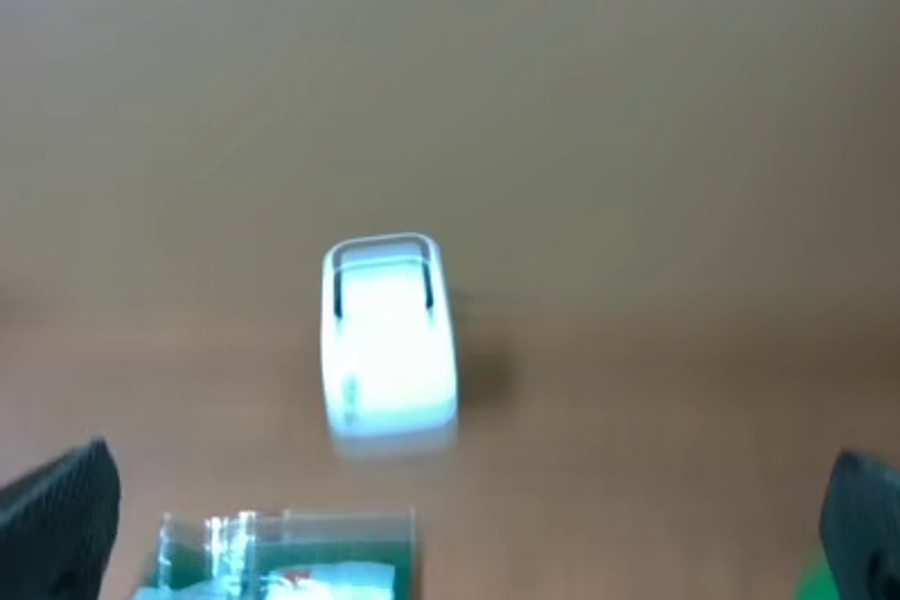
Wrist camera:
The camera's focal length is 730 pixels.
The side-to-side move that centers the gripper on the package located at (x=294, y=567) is 91 millimetres left.
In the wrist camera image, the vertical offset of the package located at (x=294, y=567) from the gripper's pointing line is 243 millimetres down.
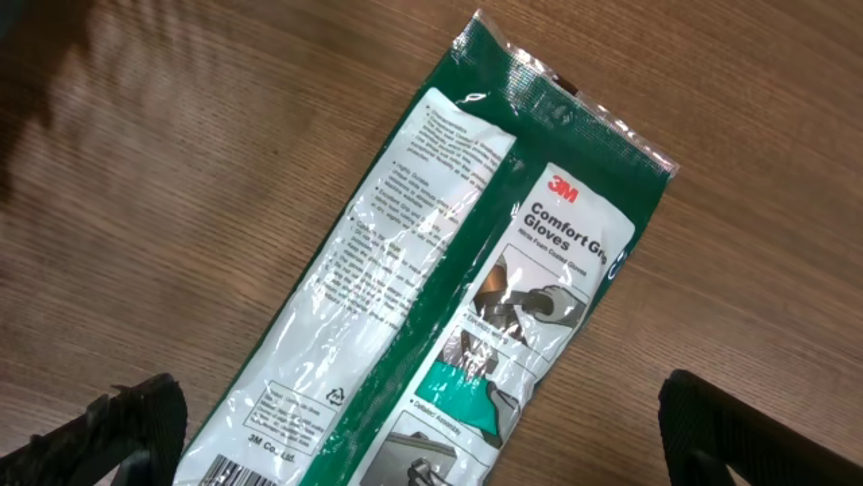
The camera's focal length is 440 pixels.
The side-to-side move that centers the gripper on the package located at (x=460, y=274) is 14 millimetres right.
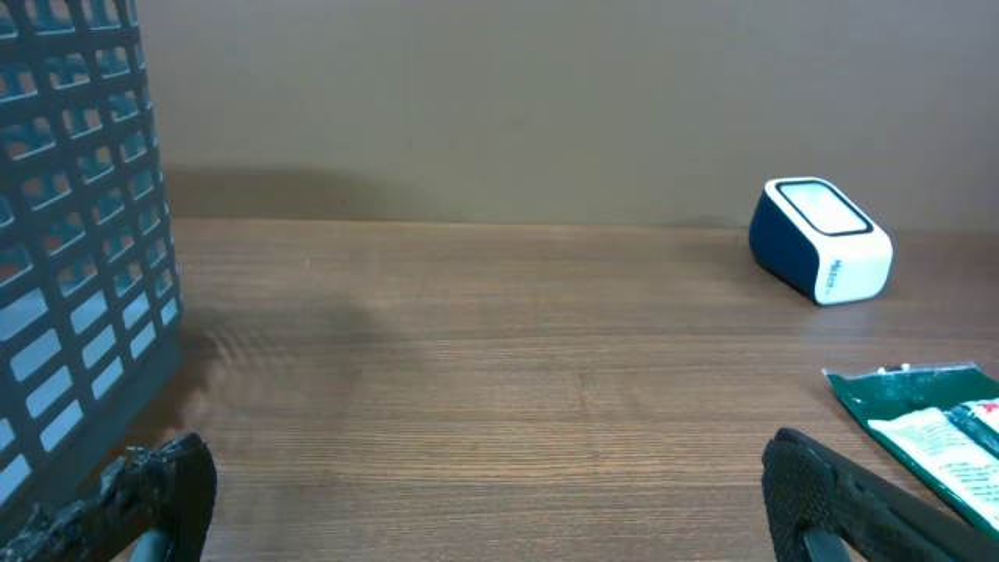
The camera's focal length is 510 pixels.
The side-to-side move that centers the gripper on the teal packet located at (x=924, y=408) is 302 millimetres right.
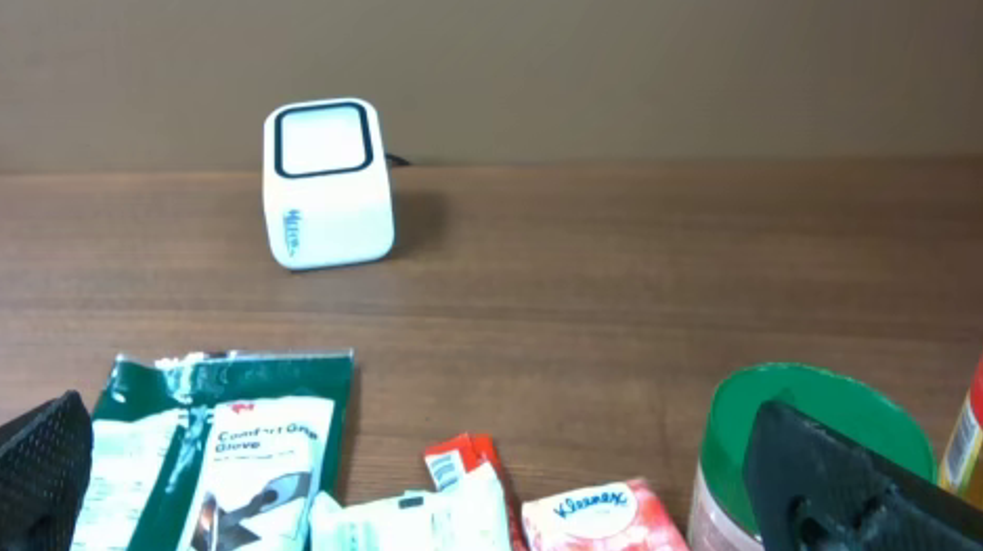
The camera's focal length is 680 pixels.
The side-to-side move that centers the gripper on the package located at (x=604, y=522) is 70 millimetres right.
